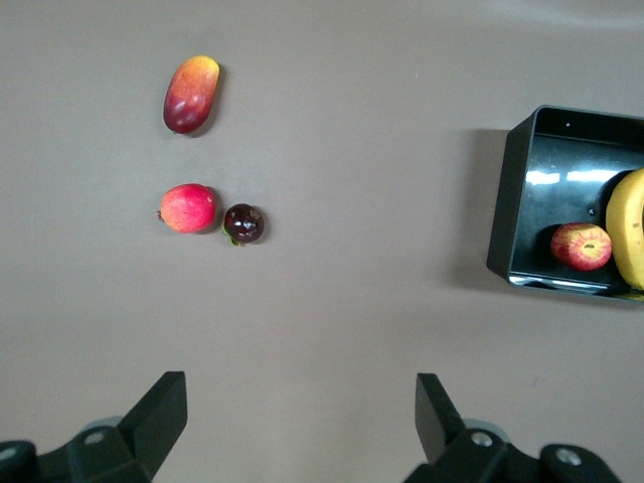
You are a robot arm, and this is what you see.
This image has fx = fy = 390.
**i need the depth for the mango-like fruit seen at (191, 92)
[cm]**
56.3 centimetres.

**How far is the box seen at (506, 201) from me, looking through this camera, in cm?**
Approximately 56.8 centimetres.

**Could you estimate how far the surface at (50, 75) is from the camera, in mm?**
Roughly 622 millimetres from the viewpoint.

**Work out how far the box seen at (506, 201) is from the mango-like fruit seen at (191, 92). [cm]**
It's about 48.6 centimetres.

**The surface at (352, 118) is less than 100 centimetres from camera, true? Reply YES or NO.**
YES

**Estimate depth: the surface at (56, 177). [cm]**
It's about 63.4 centimetres away.

